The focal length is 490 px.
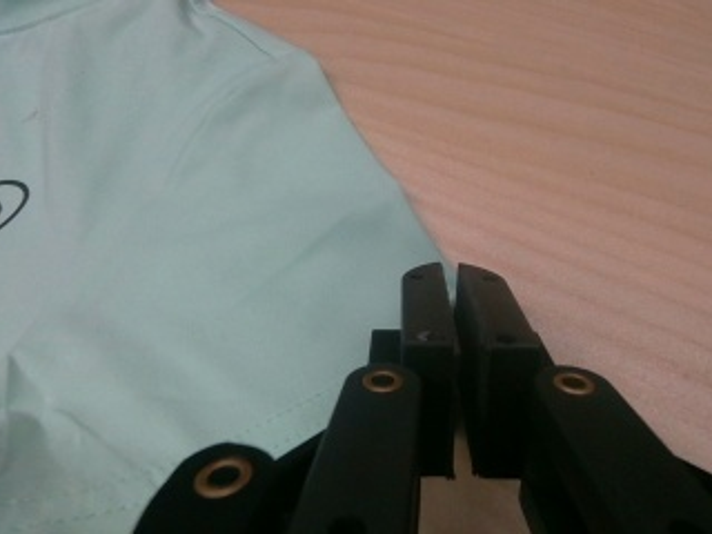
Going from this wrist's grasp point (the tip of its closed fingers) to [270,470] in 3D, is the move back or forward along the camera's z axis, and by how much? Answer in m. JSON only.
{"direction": "back", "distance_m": 0.053}

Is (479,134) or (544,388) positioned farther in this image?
(479,134)

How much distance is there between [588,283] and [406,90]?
85 millimetres

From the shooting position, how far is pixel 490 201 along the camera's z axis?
0.423ft

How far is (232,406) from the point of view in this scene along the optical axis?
11.1cm

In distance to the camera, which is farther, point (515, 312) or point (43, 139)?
point (43, 139)

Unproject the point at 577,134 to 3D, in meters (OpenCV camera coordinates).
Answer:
(0.065, -0.039, 0.136)

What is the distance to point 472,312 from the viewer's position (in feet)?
0.266

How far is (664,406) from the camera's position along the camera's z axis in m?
0.096

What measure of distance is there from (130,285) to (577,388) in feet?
0.369

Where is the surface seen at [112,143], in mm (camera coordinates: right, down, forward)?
(-77, -39, 161)

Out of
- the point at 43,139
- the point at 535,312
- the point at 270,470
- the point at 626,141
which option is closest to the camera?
the point at 270,470

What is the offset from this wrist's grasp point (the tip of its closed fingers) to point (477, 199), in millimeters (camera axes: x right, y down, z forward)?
(14, -25, 19)

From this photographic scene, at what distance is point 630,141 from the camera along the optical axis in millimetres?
132

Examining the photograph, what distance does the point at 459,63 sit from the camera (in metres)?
0.159

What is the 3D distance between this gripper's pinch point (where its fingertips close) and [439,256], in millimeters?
12

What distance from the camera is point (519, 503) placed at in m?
0.077

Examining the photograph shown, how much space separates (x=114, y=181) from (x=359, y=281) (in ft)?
0.277

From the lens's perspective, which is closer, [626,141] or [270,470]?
[270,470]

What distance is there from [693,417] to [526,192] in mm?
66

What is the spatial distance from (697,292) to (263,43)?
0.522ft

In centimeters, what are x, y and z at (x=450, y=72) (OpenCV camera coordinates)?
(3.1, -6.4, 15.7)

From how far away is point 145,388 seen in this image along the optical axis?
0.117 meters

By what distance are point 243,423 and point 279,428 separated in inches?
0.62

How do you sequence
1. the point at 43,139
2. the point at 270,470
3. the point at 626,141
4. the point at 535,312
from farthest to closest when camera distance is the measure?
the point at 43,139 → the point at 626,141 → the point at 535,312 → the point at 270,470

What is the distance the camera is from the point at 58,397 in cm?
11.9

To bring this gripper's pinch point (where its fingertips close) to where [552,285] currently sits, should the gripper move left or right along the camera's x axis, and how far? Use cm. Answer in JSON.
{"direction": "right", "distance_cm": 2.9}
